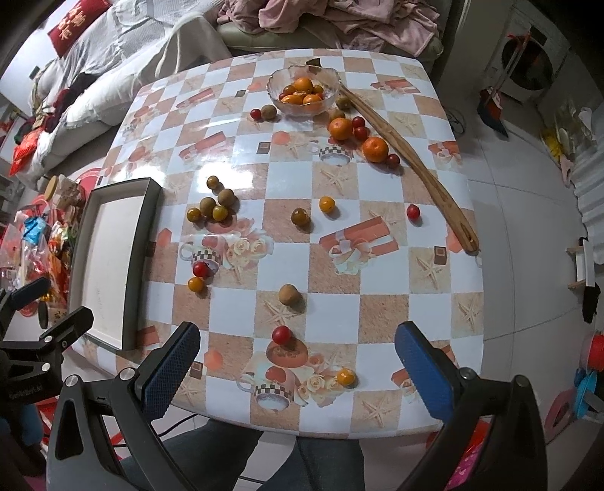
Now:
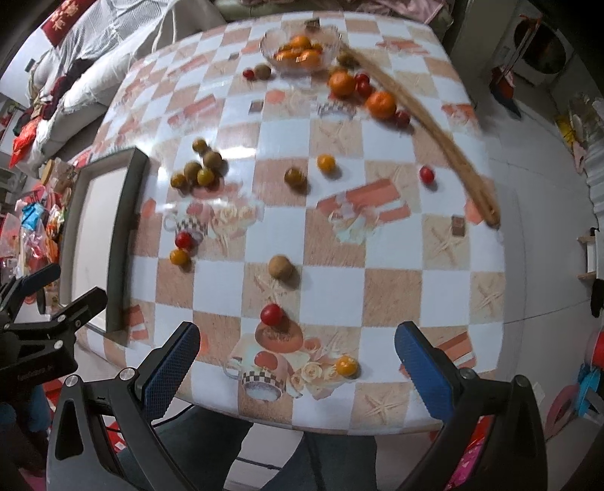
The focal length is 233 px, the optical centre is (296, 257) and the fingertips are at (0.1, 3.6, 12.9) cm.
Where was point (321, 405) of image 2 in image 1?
[324, 412]
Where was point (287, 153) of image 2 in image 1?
[292, 194]
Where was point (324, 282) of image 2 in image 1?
[325, 307]
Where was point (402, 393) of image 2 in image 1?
[394, 399]
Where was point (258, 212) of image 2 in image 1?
[267, 246]
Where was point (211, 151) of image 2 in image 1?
[224, 188]
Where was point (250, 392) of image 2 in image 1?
[262, 403]
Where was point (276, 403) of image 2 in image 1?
[285, 411]
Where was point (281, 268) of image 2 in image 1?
[290, 296]
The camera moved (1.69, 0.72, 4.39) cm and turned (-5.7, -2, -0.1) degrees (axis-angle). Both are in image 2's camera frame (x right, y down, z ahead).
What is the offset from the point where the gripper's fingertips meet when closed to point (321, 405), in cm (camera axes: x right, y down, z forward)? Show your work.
In image 1: (324, 412)
Lens distortion: too large to triangulate
Depth ≈ 22.0 cm
Right of the camera ≈ 2.8 cm
Down from the camera ≈ 16.4 cm
From the fingertips = (right, down, depth) − fingertips = (2.8, 16.4, 22.0) − (0.1, 3.6, 12.9) = (2.7, 12.8, 9.1) cm
Is that point where the fingertips would close? no
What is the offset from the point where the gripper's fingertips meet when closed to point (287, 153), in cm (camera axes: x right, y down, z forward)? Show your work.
In image 1: (292, 194)
Lens distortion: too large to triangulate
Depth ≈ 26.4 cm
Right of the camera ≈ -1.1 cm
Down from the camera ≈ -12.7 cm
From the fingertips = (right, down, depth) − fingertips = (-1.1, -12.7, 26.4) − (0.1, 3.6, 12.9) = (-1.2, -16.3, 13.5) cm
Is that point where the fingertips would close? no
